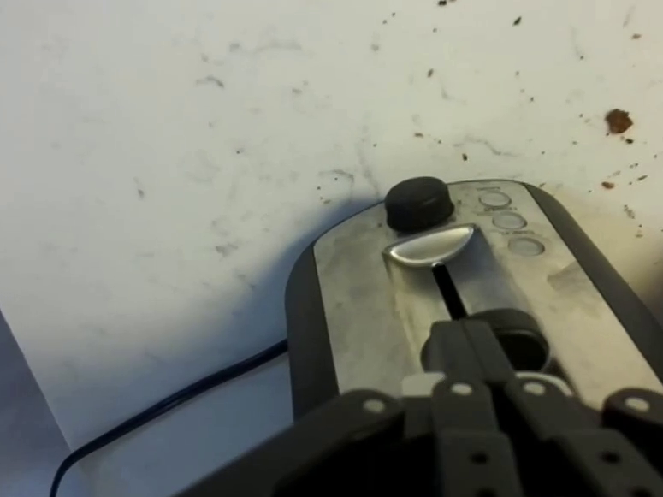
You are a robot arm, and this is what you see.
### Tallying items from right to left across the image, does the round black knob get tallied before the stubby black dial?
Yes

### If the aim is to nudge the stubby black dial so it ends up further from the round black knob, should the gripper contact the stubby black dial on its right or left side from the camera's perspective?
Right

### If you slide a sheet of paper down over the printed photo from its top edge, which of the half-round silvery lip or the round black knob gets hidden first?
The half-round silvery lip

